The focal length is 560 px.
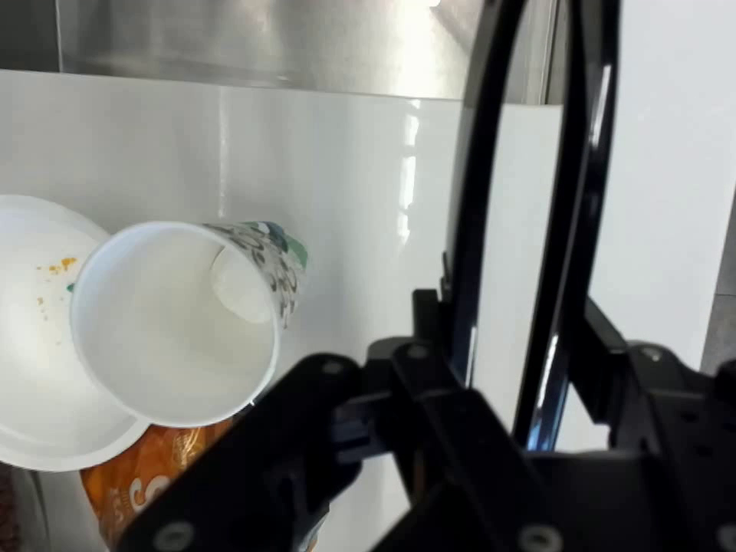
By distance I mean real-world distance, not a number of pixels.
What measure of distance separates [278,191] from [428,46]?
11.9cm

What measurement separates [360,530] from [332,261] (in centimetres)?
18.3

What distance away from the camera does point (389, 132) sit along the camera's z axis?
12.56 inches

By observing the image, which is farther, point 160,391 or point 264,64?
point 264,64

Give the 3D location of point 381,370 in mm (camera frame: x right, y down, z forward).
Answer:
(3, 21, 127)

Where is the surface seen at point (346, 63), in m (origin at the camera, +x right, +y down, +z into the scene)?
(-0.012, -0.121, 0.322)

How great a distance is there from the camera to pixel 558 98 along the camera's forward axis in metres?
0.30

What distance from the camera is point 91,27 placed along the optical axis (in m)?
0.34

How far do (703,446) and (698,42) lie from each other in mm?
274

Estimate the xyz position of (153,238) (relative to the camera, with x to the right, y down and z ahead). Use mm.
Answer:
(-91, -16, 244)

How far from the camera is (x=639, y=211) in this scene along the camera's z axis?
0.31 m

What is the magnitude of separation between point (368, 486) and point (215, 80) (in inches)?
10.61

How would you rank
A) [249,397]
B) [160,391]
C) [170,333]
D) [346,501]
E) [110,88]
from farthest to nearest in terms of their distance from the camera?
1. [346,501]
2. [110,88]
3. [170,333]
4. [160,391]
5. [249,397]

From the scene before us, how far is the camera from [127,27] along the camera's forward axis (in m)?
0.34

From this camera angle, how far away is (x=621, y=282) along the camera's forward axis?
0.32 meters

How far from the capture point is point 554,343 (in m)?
0.15

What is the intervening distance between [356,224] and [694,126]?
19.2 cm

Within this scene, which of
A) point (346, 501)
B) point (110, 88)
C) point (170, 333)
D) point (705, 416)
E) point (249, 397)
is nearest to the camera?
point (705, 416)

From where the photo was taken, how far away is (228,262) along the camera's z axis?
0.34m

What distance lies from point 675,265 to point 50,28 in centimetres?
39.4

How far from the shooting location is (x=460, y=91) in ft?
1.03

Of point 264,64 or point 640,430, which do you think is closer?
point 640,430

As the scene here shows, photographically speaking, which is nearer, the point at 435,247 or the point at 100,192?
the point at 435,247
